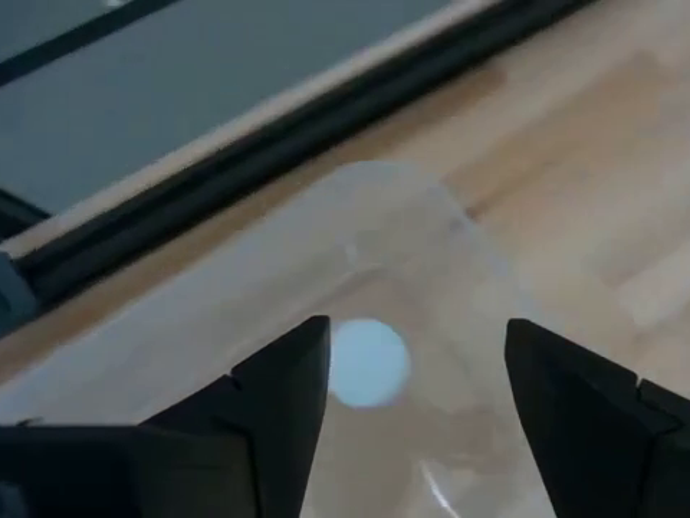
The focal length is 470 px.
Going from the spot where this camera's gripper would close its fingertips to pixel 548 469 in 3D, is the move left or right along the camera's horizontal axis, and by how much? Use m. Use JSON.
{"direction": "right", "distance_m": 0.018}

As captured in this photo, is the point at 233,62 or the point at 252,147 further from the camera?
the point at 233,62

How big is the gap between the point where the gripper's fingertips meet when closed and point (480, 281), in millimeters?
110

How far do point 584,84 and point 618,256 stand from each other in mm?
93

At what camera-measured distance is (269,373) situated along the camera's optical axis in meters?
0.077

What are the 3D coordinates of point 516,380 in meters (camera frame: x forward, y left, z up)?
(0.095, -0.036, -0.026)

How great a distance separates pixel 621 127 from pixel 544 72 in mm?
49

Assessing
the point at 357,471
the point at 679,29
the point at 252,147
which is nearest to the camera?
the point at 357,471

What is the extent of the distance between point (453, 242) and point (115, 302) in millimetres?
156

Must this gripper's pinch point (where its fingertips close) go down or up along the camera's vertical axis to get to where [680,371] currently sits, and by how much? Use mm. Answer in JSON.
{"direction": "down", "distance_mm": 30}

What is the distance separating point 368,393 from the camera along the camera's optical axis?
0.139 m

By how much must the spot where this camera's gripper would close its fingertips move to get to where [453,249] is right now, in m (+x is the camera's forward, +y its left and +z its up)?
(0.106, -0.031, 0.024)

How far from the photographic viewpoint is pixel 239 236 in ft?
0.729

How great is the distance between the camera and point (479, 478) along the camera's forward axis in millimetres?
189

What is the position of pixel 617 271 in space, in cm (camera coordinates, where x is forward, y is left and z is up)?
(20.6, -12.7, -0.6)

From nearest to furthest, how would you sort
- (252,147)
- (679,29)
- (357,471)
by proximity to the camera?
1. (357,471)
2. (252,147)
3. (679,29)

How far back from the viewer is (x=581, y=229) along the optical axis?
21.2cm

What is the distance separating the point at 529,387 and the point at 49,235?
0.684ft

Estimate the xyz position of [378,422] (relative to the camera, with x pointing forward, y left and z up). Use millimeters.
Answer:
(197, -15, -70)

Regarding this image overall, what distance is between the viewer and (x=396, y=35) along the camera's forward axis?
0.786 ft

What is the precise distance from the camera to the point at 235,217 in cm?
22.4

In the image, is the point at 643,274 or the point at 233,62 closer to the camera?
the point at 643,274

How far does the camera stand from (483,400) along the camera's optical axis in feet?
0.645

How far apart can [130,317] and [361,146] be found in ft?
0.437

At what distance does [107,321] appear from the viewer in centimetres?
21.6

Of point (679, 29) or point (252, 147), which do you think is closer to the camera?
point (252, 147)
